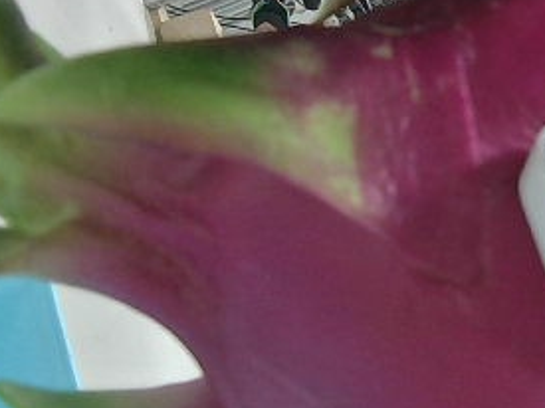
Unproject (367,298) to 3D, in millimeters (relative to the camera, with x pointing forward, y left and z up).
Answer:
(116, -12, -12)

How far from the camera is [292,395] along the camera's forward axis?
4.94 inches

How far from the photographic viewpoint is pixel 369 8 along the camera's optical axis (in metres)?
0.125

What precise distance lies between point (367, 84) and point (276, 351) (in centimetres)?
3.8

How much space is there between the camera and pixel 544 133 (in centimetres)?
10.0

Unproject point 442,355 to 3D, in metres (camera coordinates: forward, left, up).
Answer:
(0.115, -0.021, -0.019)

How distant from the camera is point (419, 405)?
0.117 metres

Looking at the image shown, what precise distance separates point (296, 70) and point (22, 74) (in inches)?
1.67

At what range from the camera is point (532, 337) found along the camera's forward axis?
11.2 centimetres

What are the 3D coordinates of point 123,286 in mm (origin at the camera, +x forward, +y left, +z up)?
(133, 21, -12)

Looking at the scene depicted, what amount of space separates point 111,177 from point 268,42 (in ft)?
0.095

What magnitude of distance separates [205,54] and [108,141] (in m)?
0.018

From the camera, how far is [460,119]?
0.366 ft

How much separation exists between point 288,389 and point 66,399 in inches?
2.21

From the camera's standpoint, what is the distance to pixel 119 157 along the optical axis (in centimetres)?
12.6

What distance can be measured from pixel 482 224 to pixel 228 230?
33 millimetres

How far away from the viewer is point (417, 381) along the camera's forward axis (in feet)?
0.382

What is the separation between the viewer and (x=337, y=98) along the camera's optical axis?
0.375 ft

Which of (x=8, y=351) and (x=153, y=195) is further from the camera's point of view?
(x=8, y=351)

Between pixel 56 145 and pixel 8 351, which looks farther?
pixel 8 351
